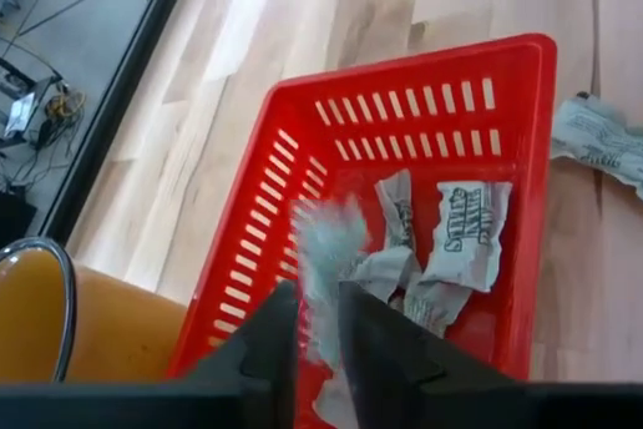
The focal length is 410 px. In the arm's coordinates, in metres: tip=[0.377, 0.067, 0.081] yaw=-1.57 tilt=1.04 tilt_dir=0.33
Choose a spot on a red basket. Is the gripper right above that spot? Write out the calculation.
Red basket: at (442, 114)
Spot straight below the gripper: (396, 365)
Offset right in the picture ≈ 0.045 m
Offset up in the picture ≈ 0.083 m
Picture right, in the arm's axes = (cos(yaw), sin(yaw)) = (cos(-1.57), sin(-1.57)) = (0.001, -1.000)
Picture up, in the arm's axes = (-sin(yaw), cos(yaw)) = (1.000, 0.001)
Move = offset right · picture right + offset up · picture up = 0.045 · (0.001, -1.000) + 0.083 · (1.000, 0.001) = (0.083, -0.045) m
Target = tip + move = (0.377, 0.067) + (0.083, -0.045) = (0.460, 0.022) m
Length of the move = √(0.083² + (-0.045)²) = 0.094 m
Lined up (within 0.02 m)? 0.094 ≥ 0.02, so no
